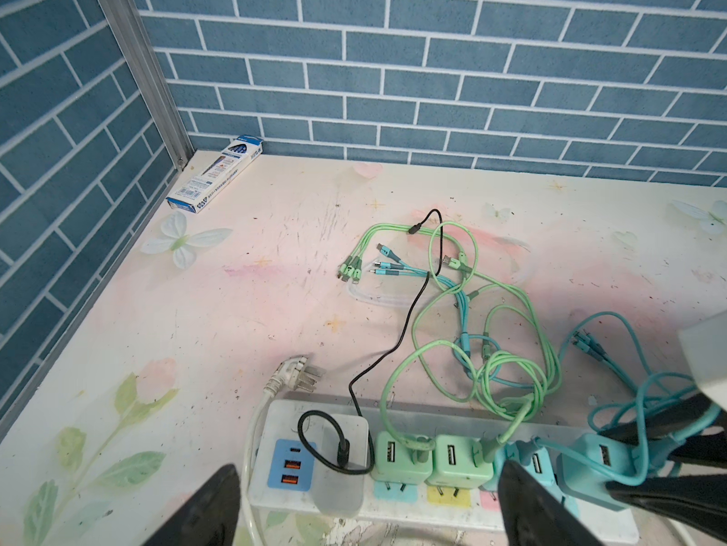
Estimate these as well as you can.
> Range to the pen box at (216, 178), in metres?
Looks like 0.501 metres.
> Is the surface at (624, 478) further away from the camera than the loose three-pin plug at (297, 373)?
No.
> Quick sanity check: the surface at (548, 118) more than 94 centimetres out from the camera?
No.
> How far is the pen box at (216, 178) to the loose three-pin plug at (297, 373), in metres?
The distance is about 0.345 metres.
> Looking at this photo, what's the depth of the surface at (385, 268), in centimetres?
I'd say 41.0 centimetres.
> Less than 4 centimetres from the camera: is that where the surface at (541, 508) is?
No.
